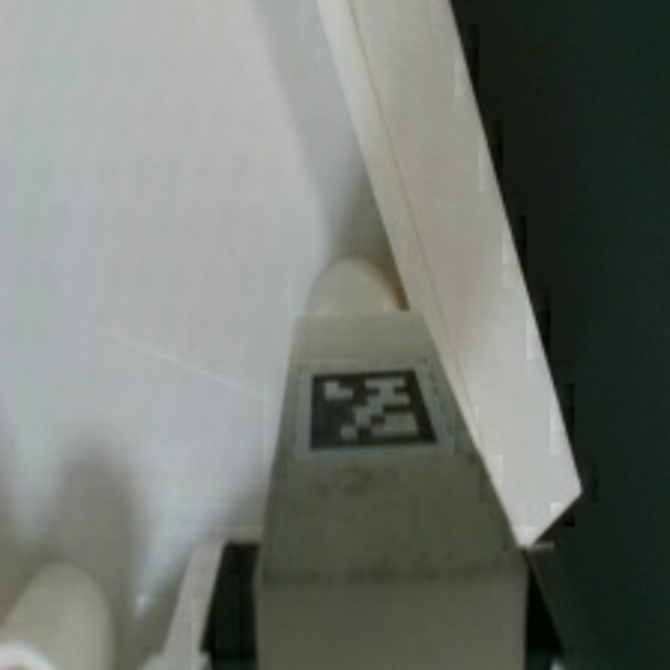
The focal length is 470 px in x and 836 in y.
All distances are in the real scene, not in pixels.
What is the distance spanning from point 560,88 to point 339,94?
0.220 ft

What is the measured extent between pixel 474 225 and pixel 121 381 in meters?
0.11

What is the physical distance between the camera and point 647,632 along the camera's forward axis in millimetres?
170

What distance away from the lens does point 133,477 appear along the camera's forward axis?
0.526 feet

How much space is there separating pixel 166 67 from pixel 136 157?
18 millimetres

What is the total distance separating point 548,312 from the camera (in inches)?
6.03

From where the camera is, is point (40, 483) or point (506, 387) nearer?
point (506, 387)

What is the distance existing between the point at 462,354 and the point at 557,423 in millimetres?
29

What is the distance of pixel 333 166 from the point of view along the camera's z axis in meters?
0.15

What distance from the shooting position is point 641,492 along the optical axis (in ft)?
0.53

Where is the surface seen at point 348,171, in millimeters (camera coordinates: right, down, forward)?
(3, -28, 146)

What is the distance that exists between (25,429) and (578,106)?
0.19m

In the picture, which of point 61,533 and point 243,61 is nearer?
point 243,61

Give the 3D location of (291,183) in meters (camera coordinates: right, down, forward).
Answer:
(-0.015, -0.026, 0.146)

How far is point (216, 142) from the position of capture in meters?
0.14

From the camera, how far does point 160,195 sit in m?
0.15

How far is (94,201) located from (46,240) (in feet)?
0.06

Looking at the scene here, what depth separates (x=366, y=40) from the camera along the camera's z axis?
115mm

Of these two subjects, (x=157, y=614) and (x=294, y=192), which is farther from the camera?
(x=157, y=614)

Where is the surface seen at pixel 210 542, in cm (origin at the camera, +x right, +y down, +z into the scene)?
(-4.5, 4.2, 16.4)

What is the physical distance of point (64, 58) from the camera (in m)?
0.14
